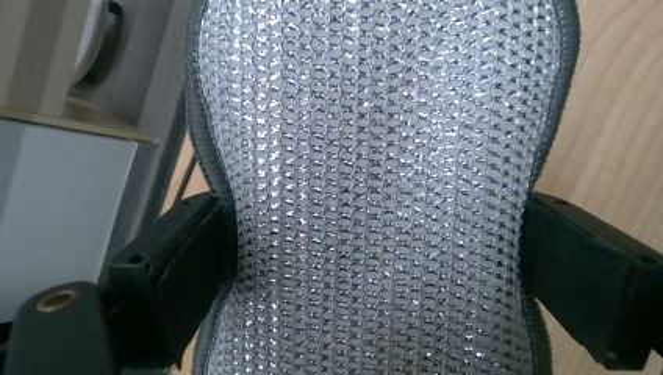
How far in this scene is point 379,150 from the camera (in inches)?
3.03

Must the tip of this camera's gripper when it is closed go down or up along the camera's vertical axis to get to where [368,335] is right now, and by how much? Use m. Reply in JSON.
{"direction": "down", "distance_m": 0.028}

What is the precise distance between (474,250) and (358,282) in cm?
2.8

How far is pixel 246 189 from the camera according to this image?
0.08 meters

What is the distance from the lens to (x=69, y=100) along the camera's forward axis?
4.412 feet

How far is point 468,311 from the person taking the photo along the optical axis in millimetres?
82

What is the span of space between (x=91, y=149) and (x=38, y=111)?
17.4cm

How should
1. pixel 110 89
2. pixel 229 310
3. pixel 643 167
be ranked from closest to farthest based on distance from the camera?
1. pixel 229 310
2. pixel 643 167
3. pixel 110 89

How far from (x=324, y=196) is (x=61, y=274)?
1.50 m

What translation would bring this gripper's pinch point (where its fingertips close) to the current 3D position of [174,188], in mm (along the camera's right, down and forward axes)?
(-195, -7, 284)

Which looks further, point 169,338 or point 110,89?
point 110,89

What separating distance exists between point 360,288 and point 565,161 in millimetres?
201

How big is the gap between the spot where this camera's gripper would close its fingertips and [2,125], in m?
1.23

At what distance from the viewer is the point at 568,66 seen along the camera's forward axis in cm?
7.6

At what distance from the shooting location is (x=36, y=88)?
3.157ft

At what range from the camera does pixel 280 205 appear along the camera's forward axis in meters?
0.08

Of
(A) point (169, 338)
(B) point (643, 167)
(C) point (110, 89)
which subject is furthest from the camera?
(C) point (110, 89)

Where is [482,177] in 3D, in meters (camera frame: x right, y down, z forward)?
(0.035, -0.002, 0.078)

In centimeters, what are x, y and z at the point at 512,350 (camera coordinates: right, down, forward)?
(4.5, 4.0, 8.3)

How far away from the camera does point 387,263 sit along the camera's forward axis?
8.0cm

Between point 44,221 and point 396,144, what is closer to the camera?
point 396,144

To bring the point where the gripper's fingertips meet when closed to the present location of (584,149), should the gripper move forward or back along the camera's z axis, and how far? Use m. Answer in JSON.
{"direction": "forward", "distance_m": 0.098}

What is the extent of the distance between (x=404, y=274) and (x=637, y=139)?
0.21 metres

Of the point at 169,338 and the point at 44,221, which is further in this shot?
the point at 44,221

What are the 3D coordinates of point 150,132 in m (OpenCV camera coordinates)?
(-0.684, -0.211, 1.277)

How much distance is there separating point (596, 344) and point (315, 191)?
0.06 meters

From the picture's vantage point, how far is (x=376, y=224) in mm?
80
